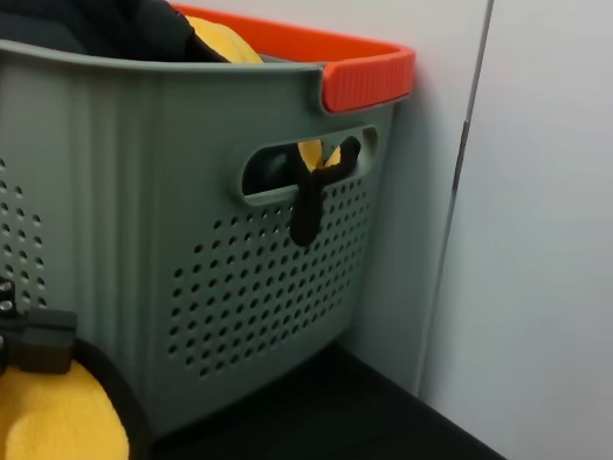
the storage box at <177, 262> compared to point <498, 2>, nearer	the storage box at <177, 262>
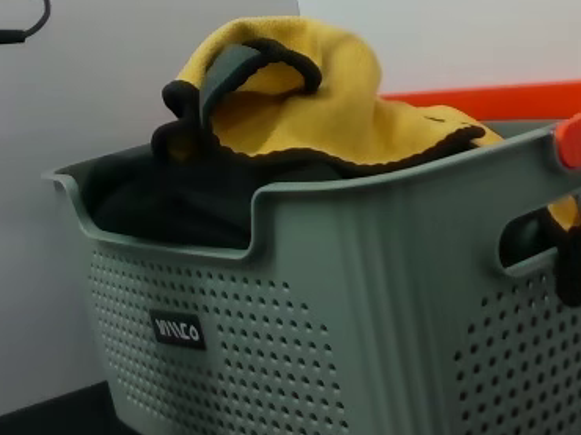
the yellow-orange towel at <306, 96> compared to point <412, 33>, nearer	the yellow-orange towel at <306, 96>
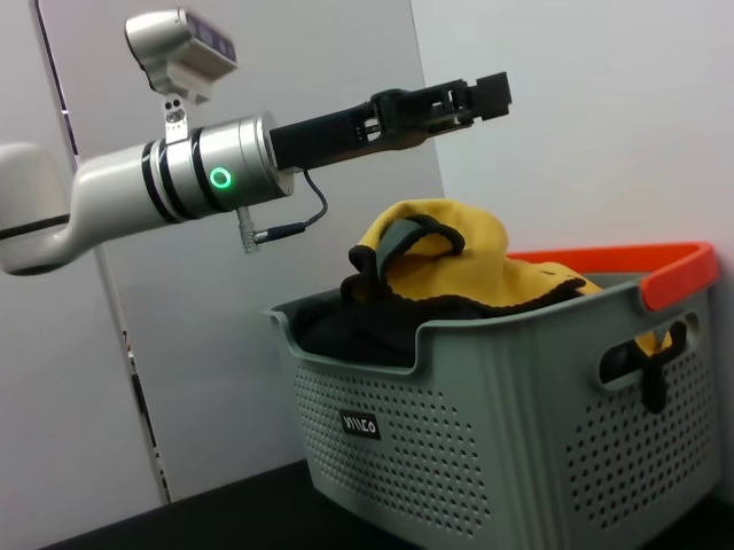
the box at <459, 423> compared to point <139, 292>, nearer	the box at <459, 423>
